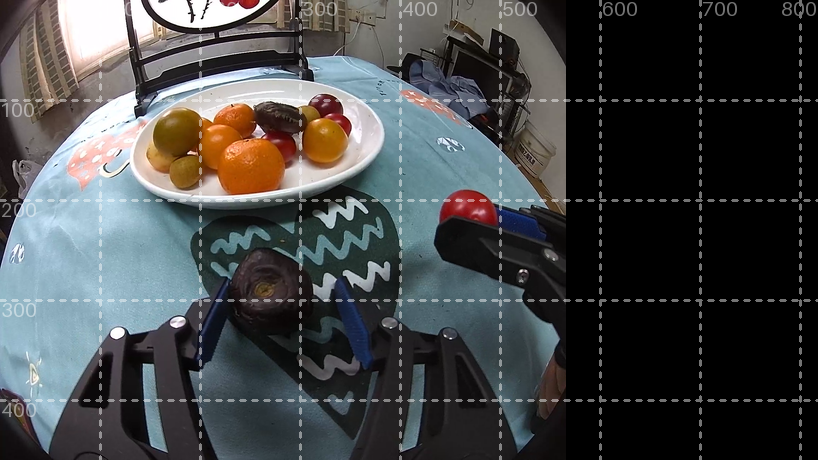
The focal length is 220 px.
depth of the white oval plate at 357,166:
13 cm.
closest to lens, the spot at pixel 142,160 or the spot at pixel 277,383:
The spot at pixel 277,383.
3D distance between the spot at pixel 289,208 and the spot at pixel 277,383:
12 cm.
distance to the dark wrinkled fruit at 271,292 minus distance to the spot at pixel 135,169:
-4 cm.
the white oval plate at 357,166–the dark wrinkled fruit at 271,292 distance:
9 cm.
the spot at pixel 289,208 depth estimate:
16 cm.
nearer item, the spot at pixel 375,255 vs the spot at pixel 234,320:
The spot at pixel 234,320.
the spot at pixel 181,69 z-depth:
33 cm.
